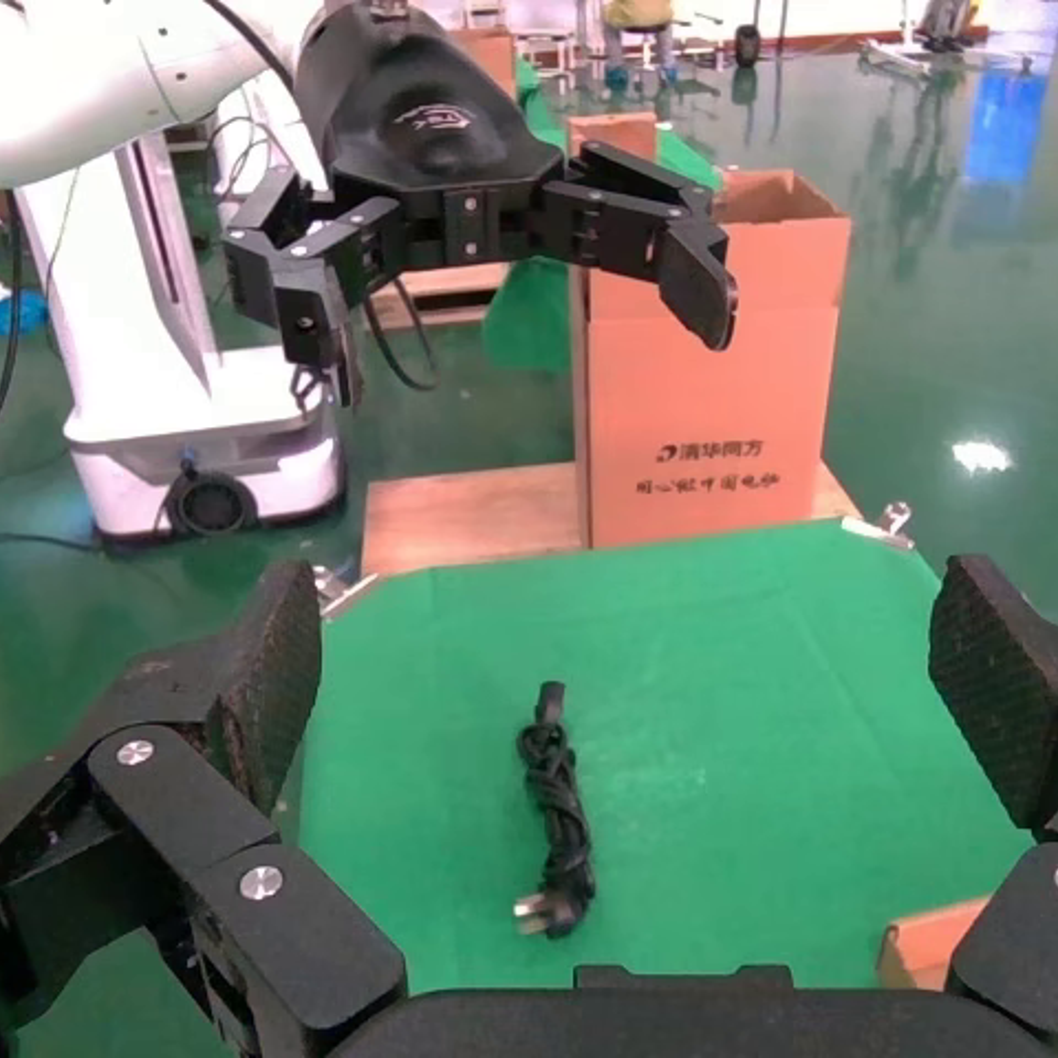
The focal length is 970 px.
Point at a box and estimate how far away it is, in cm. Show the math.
Location: (697, 417)
Edge pixels: (573, 362), (831, 354)
Apparent size = sqrt((831 - 573)^2 + (362 - 354)^2) = 258 px
Physical size ≈ 39.6 cm
Distance = focal length * physical size / apparent size = 970 * 39.6 / 258 = 148.9 cm
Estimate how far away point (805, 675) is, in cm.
81.6
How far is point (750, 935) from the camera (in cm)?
61.9
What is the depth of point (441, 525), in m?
2.073
